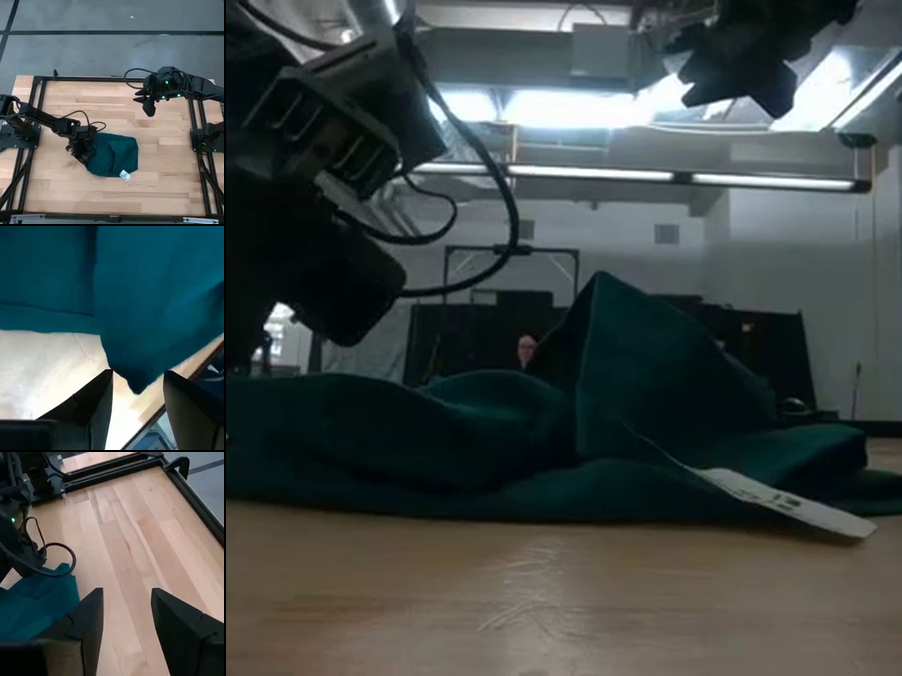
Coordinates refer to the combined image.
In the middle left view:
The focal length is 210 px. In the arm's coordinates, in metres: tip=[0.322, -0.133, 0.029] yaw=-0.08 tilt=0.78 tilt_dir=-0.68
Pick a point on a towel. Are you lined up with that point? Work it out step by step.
Towel: at (132, 378)
Going straight down, the gripper lands at: (103, 348)
Gap right in the picture ≈ 0.011 m
Gap up in the picture ≈ -0.022 m
Picture right, in the arm's axes = (cos(yaw), sin(yaw)) = (cos(-0.08), sin(-0.08)) = (0.997, -0.080)
Picture up, in the arm's axes = (-sin(yaw), cos(yaw)) = (0.080, 0.997)
Move = gap right × picture right + gap up × picture up = 0.011 × (0.997, -0.080) + (-0.022) × (0.080, 0.997) = (0.009, -0.023) m
Target = tip + move = (0.322, -0.133) + (0.009, -0.023) = (0.331, -0.156) m
Length of the move = √(0.009² + (-0.023)²) = 0.025 m
Lined up (within 0.02 m)? 0.025 ≥ 0.02, so no
